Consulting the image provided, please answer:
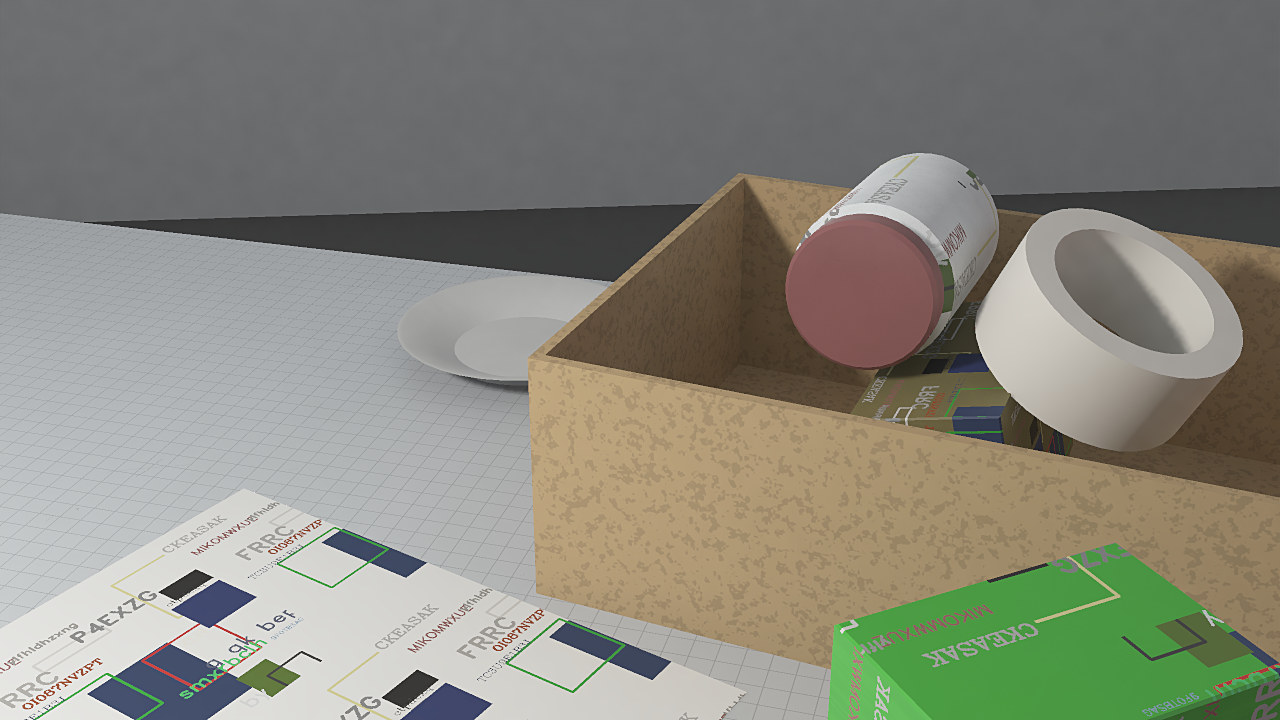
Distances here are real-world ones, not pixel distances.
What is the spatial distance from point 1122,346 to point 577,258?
2352 mm

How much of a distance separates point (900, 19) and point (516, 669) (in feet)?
8.69

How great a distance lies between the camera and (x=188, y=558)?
2.324ft

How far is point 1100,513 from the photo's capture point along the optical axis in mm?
553

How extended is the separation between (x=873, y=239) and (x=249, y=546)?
1.081 ft

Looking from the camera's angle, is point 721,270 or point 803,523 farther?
point 721,270

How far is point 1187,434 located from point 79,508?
57.6 centimetres

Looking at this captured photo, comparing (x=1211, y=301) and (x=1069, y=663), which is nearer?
(x=1069, y=663)

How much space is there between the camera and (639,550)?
0.65 meters

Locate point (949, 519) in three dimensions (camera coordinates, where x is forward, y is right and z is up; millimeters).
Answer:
(580, 120, -62)

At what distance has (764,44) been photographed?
3.08 metres

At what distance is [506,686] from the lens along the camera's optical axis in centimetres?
62.2

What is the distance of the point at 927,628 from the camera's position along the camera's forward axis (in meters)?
0.39

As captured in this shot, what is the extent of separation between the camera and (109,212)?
3115mm

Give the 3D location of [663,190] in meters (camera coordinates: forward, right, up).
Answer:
(3.197, 0.050, 0.363)

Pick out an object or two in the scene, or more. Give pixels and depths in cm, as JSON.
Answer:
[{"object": "jar", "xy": [892, 261], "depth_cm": 65.6}]

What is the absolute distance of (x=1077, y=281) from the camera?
2.280 ft

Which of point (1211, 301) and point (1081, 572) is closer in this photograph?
point (1081, 572)
